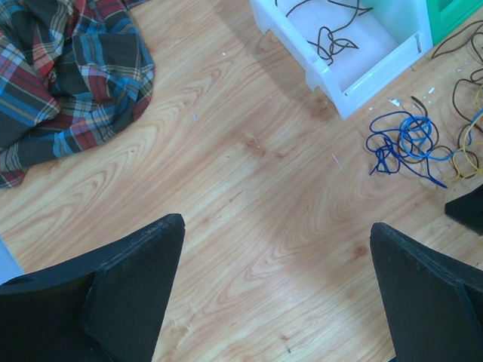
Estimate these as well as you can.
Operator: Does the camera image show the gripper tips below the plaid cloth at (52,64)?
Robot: Yes.
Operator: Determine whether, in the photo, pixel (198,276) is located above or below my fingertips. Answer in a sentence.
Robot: Pixel (198,276) appears below the fingertips in the photo.
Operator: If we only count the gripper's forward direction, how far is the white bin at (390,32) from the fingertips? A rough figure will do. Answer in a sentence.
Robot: The remaining forward travel before the fingers are even with the white bin at (390,32) is 29 cm.
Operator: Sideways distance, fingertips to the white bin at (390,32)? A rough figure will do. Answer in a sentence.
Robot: Laterally, the white bin at (390,32) lies away from the gripper tips by 12 cm right.
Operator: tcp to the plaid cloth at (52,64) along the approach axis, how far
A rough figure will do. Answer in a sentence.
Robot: Looking down the gripper's axis, the fingertips are behind the plaid cloth at (52,64) by 25 cm.
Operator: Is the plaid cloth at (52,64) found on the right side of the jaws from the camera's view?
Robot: No
